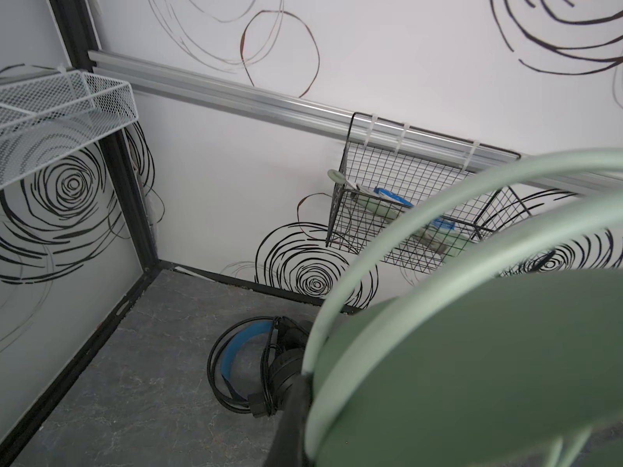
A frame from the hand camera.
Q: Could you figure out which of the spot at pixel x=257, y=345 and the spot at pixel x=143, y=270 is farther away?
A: the spot at pixel x=143, y=270
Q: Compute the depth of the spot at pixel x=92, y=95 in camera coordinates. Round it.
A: 0.37 m
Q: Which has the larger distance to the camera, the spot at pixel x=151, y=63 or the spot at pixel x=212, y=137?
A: the spot at pixel x=212, y=137
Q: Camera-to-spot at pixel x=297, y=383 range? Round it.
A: 0.09 m
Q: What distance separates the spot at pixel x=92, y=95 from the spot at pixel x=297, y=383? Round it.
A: 0.48 m
